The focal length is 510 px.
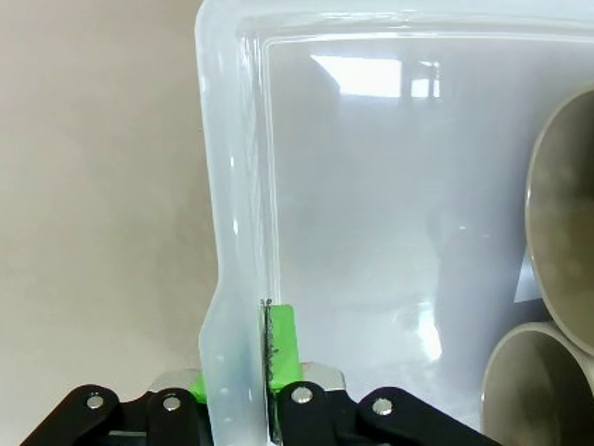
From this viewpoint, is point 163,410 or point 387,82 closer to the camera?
point 163,410

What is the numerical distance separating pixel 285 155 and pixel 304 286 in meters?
0.05

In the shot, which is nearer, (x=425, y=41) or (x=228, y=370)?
(x=228, y=370)

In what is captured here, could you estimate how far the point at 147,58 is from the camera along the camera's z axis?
157 millimetres

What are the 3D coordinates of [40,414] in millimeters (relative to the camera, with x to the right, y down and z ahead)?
(-127, 100, 223)

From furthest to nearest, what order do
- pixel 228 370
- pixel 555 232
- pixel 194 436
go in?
pixel 555 232 → pixel 228 370 → pixel 194 436

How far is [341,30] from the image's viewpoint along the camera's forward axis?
0.483 feet

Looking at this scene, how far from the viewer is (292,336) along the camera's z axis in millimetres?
126

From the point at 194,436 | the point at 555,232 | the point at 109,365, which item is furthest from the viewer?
the point at 109,365

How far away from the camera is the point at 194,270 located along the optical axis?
19.3 cm

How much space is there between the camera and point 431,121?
16.3 centimetres

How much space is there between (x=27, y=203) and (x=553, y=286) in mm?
195

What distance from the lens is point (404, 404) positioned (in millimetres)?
100

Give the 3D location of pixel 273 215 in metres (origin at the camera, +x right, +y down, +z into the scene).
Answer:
(-0.008, -0.002, 0.169)

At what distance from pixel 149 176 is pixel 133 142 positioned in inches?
0.54

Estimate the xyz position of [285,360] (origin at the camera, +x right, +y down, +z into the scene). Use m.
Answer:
(-0.002, 0.033, 0.118)

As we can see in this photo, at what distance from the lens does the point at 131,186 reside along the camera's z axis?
17.6 cm

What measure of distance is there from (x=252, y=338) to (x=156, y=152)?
8.3 centimetres

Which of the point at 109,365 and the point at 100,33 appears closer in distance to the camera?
the point at 100,33

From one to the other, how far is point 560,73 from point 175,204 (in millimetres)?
148

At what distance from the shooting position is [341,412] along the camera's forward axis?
0.328ft

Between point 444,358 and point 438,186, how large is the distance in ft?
0.25

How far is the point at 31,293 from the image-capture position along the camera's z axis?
0.19 metres
